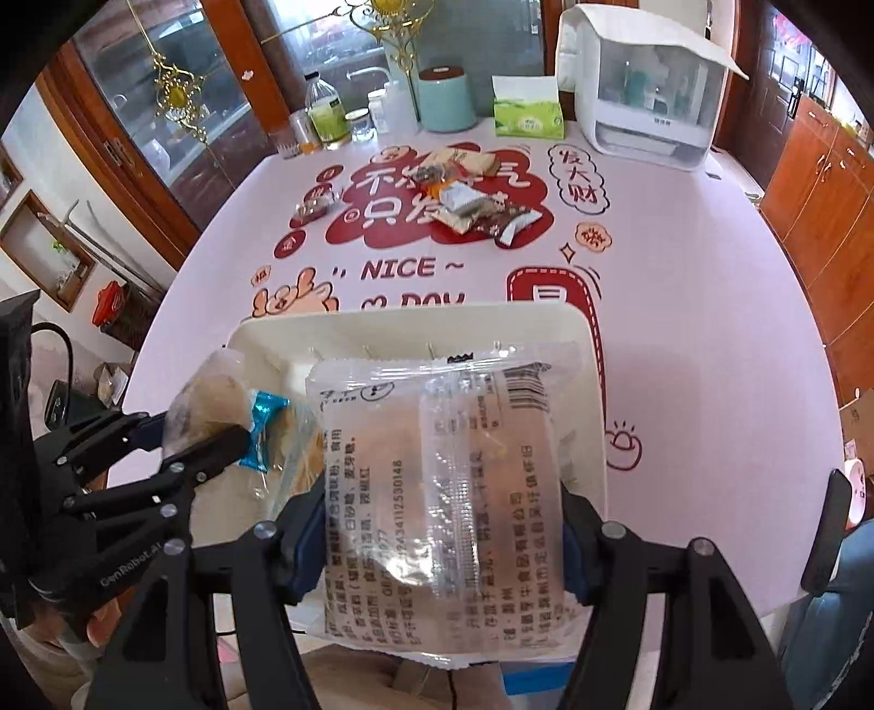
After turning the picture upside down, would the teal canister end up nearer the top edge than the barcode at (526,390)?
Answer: no
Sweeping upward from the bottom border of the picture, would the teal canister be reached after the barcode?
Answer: yes
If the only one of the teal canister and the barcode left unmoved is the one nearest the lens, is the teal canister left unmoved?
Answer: no
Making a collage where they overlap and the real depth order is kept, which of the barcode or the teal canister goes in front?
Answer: the barcode
